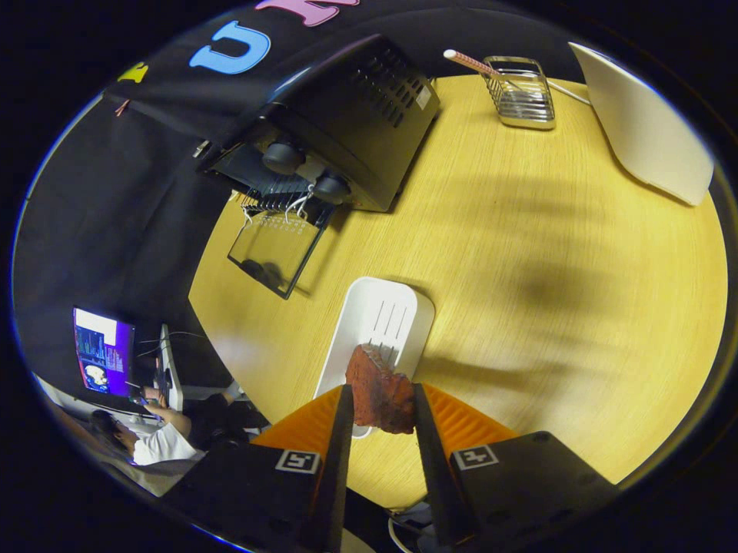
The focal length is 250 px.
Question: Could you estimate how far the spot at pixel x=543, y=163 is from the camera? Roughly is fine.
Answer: 199 millimeters from the camera.

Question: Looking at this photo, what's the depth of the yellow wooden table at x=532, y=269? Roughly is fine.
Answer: It's roughly 191 millimeters from the lens.

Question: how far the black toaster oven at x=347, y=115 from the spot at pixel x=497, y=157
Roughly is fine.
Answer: Roughly 176 millimeters in a straight line.

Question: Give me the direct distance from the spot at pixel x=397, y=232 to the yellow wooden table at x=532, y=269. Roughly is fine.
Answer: About 157 millimeters, straight-line.

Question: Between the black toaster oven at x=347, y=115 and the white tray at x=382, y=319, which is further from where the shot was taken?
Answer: The white tray is more distant.

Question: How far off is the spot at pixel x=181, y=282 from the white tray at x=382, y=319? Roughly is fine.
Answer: Estimated: 1318 millimeters.

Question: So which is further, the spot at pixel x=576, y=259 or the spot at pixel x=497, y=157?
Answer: The spot at pixel x=497, y=157, I'd say.

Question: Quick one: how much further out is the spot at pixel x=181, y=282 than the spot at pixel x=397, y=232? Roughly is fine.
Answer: Around 789 millimeters, I think.

